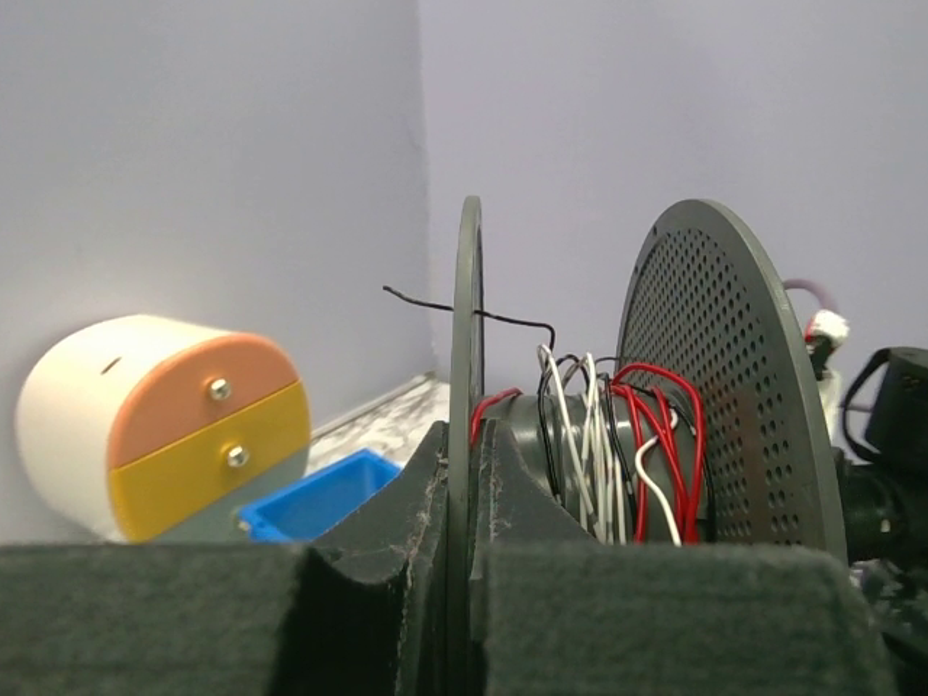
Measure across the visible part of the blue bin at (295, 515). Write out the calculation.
Actual size: about 15.7 cm
Opposite edges: (250, 536), (396, 465)
Size in the image = sqrt((396 - 250)^2 + (536 - 465)^2) = 162 px
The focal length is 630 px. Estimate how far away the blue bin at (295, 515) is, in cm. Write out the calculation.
Depth = focal length * actual size / size in the image = 630 * 15.7 / 162 = 61.1 cm
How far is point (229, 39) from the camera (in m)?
0.72
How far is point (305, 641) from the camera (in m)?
0.03
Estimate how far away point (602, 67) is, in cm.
81.3
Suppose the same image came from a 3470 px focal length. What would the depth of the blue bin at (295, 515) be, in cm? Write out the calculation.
Depth = focal length * actual size / size in the image = 3470 * 15.7 / 162 = 336.3 cm
